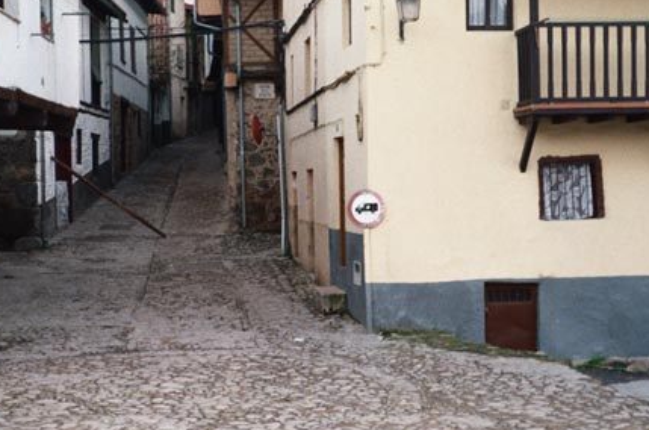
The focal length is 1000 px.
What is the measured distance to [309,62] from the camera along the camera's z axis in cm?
1780

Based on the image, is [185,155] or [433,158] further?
[185,155]

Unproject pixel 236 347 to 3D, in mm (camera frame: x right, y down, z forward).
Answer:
(-1014, 1524, 11564)

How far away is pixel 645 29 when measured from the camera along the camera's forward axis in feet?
39.8

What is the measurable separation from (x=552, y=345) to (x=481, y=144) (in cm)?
275

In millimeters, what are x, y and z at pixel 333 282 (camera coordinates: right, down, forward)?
(133, 1010, 15109)

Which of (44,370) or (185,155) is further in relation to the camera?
(185,155)

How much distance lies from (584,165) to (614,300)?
1763mm

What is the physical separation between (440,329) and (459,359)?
148 cm

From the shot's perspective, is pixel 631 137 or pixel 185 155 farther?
pixel 185 155

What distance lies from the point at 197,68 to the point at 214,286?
31827mm

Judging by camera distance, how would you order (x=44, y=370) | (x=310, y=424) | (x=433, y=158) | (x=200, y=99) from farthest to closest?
(x=200, y=99) > (x=433, y=158) > (x=44, y=370) > (x=310, y=424)

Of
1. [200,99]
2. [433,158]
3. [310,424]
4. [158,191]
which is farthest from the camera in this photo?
[200,99]

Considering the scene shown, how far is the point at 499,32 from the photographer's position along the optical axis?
1255 centimetres

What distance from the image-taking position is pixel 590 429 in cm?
838

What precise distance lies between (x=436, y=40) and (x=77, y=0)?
10.6m

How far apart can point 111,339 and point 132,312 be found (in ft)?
6.01

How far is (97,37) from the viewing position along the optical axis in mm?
26251

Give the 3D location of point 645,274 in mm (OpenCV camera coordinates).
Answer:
(4103, 763, 13000)

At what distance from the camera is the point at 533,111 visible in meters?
11.9

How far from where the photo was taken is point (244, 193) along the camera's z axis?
22761 millimetres

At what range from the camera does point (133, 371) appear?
10339mm

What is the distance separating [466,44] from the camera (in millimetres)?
12488
